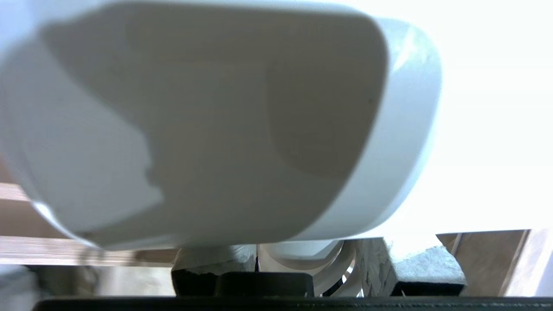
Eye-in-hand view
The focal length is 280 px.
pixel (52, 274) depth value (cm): 52
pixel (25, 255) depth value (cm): 25
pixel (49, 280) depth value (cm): 51
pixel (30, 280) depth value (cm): 48
